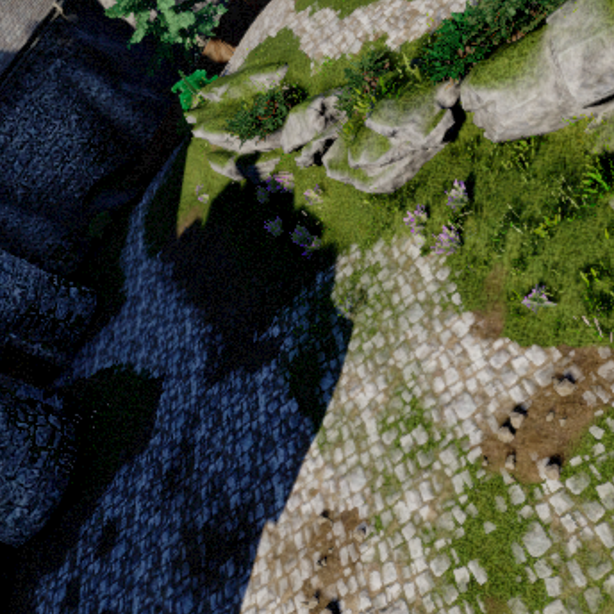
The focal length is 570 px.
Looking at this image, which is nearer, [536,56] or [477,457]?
[477,457]

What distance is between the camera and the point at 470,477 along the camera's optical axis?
10313mm

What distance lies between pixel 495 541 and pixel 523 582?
761mm

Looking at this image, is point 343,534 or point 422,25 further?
point 422,25

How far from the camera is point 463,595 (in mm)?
9412

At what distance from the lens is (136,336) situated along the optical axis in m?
23.0

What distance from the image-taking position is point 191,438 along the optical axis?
56.3 feet

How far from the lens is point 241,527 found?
44.7 feet

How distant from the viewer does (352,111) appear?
15583mm

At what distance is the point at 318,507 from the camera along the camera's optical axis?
12.3 m

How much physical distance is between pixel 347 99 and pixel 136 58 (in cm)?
2000

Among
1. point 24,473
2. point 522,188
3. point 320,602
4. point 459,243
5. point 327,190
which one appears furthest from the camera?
point 24,473

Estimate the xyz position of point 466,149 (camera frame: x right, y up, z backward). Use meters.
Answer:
(3.96, 3.88, -13.79)

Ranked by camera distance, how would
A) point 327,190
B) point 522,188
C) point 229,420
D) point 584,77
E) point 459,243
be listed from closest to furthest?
point 584,77
point 522,188
point 459,243
point 229,420
point 327,190

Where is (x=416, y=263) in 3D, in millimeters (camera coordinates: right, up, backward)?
(2720, 1071, -13844)

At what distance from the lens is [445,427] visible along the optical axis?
1116 cm

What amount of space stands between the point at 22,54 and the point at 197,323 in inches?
755

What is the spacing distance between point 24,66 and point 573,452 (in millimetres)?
31156

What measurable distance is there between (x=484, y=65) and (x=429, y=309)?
18.0 ft

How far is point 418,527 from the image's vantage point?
10.5 m

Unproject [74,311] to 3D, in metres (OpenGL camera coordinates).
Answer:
(-10.64, -0.20, -26.86)

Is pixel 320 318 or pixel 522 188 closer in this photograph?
pixel 522 188

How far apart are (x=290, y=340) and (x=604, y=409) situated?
27.8ft
